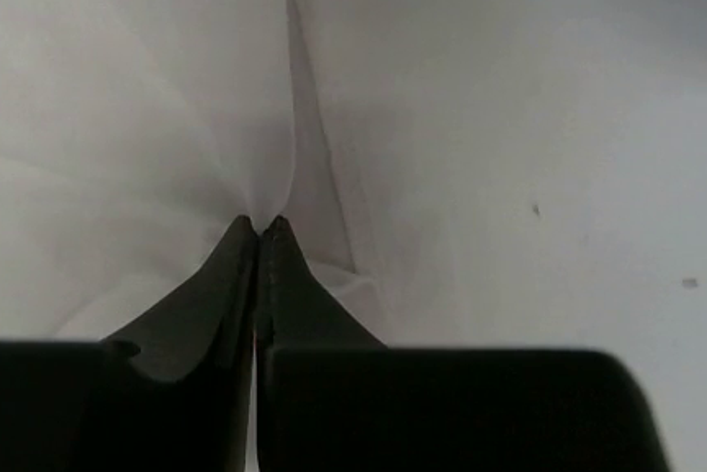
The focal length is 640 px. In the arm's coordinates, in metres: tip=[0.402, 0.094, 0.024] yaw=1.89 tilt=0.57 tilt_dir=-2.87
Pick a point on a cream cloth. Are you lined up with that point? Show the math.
Cream cloth: at (12, 53)
Spot straight below the gripper: (263, 210)
Error right in the picture ≈ -0.057 m
Error up in the picture ≈ 0.040 m
Picture right, in the arm's axes = (cos(yaw), sin(yaw)) = (cos(1.89), sin(1.89)) = (-0.314, 0.949)
Picture up, in the arm's axes = (-sin(yaw), cos(yaw)) = (-0.949, -0.314)
Move = error right × picture right + error up × picture up = -0.057 × (-0.314, 0.949) + 0.040 × (-0.949, -0.314) = (-0.020, -0.067) m
Target = tip + move = (0.402, 0.094) + (-0.020, -0.067) = (0.382, 0.027) m
Distance to move = √((-0.020)² + (-0.067)²) = 0.070 m
Lined up (within 0.02 m)? 0.070 ≥ 0.02, so no
